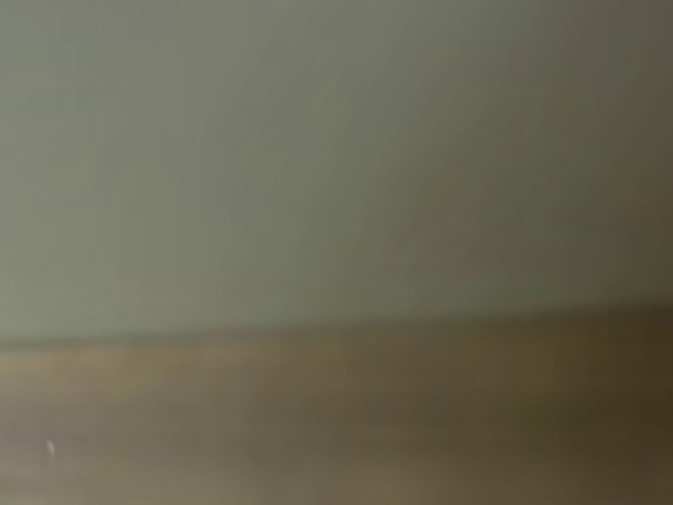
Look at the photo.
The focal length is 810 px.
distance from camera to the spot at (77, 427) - 0.615 m
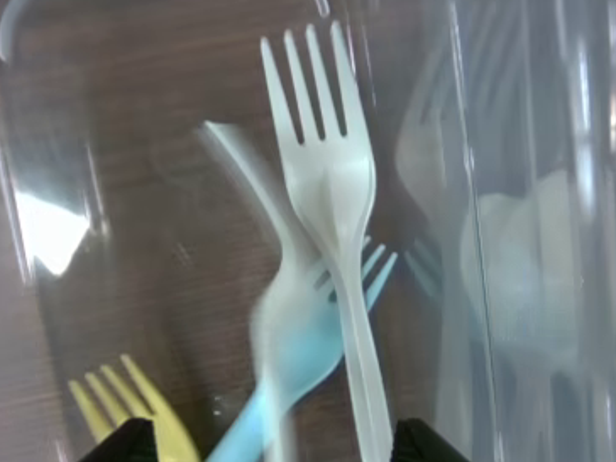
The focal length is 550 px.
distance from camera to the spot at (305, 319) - 0.176 m
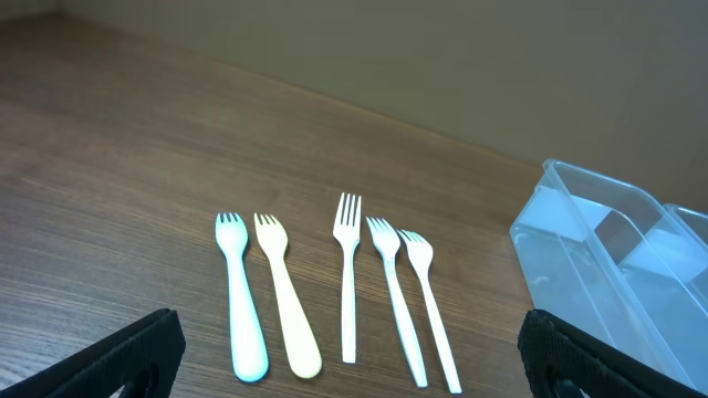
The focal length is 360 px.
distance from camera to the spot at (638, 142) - 0.586 m
